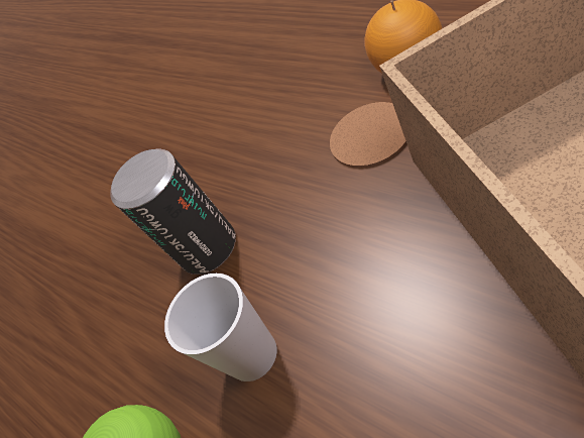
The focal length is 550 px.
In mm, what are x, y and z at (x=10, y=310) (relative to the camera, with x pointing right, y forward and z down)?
(-326, 643, 106)

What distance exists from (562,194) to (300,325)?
241 mm

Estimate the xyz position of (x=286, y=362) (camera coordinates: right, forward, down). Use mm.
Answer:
(-4, 460, 120)

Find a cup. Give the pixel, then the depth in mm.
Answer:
[212, 320], 464 mm

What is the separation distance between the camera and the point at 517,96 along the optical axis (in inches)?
19.87

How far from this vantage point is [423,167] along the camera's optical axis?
0.50 metres

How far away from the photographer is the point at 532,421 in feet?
1.19

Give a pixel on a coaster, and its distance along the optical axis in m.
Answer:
[367, 136], 0.570 m

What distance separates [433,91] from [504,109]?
0.289 feet

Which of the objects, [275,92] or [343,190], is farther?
[275,92]

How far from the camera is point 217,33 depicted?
82.3 cm

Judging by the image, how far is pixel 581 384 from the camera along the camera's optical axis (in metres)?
0.36

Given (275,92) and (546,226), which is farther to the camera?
(275,92)

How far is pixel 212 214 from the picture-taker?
0.52m

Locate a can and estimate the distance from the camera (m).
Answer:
(172, 211), 0.482 m

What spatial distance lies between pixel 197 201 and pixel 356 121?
0.20 meters

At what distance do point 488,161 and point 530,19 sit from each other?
0.12m

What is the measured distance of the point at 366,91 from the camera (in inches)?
24.29

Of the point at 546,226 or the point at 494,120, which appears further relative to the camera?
the point at 494,120

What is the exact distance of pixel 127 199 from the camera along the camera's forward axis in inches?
18.52
